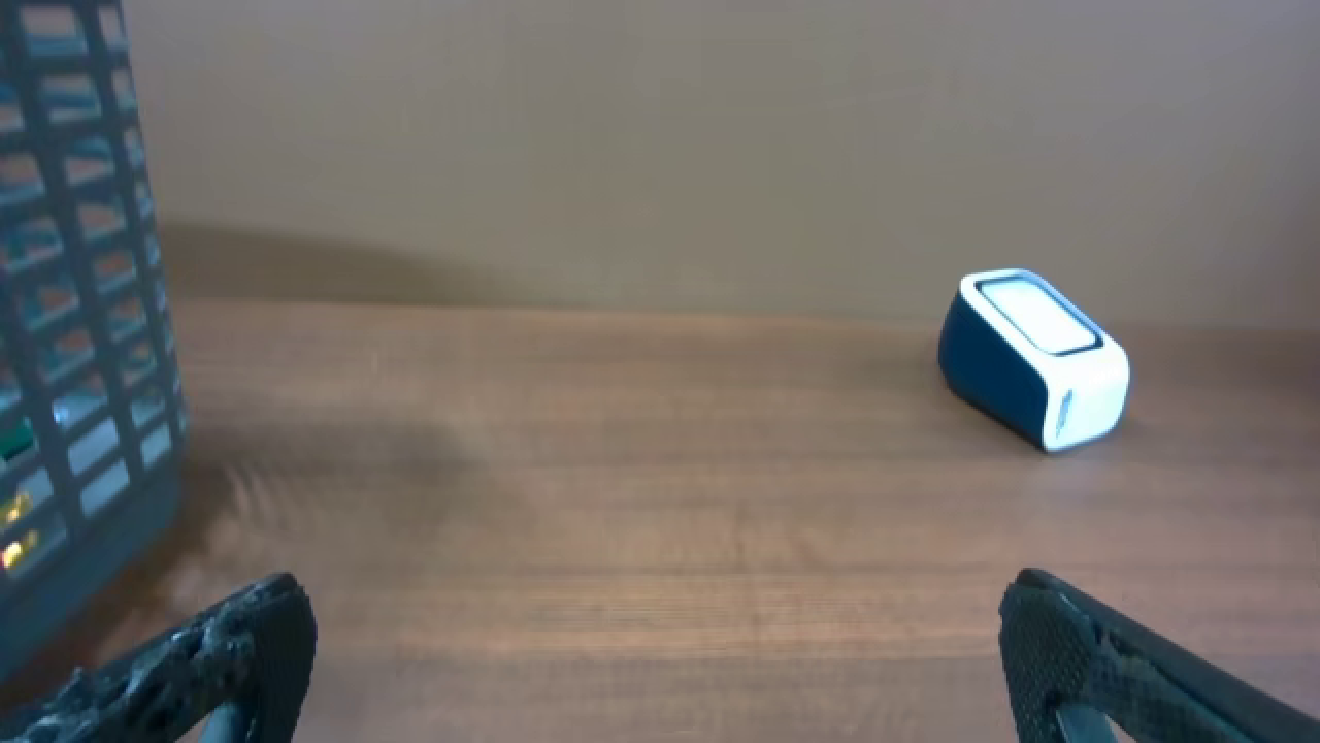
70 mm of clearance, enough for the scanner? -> Nope
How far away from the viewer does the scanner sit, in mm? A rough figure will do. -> 448
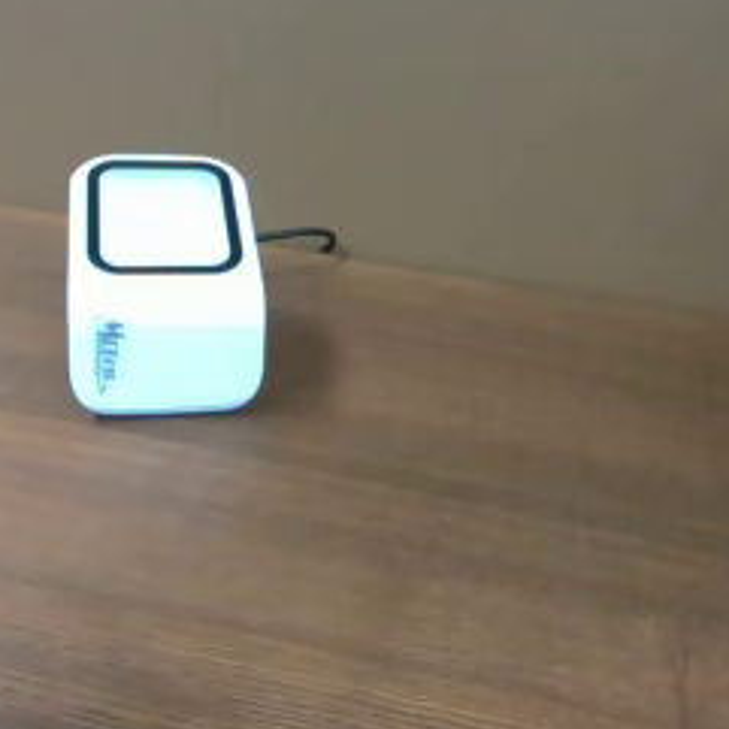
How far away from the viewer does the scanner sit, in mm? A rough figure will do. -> 447
